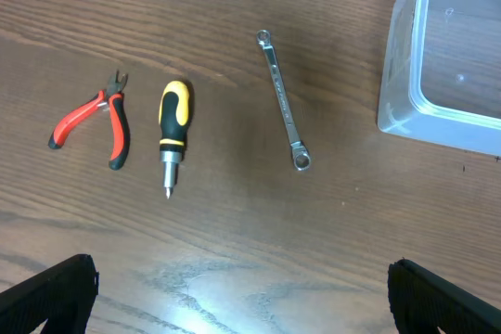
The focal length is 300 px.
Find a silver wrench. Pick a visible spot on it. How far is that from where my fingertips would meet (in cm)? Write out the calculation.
Where the fingertips would meet: pixel (240, 274), depth ≈ 9.5 cm
Silver wrench: pixel (301, 159), depth ≈ 31.9 cm
Ahead = object depth − fingertip depth = 31.9 − 9.5 = 22.4 cm
Right of the fingertips ≈ 6.3 cm
Down from the fingertips ≈ -4.3 cm
Distance = √(ahead² + right² + down²) = √(22.4² + 6.3² + (-4.3)²) = 23.7 cm
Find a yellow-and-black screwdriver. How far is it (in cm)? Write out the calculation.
Location: (173, 109)
Opposite edges: (174, 81), (174, 185)
Size in the image = 185 − 81 = 104 px
Real size ≈ 10.6 cm
Depth = focal length × real size ÷ size in the image = 300 × 10.6 ÷ 104 = 30.6 cm
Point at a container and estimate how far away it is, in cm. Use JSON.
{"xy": [458, 98], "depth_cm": 32.8}
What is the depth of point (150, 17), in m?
0.352
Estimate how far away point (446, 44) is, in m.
0.339
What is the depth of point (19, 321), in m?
0.065
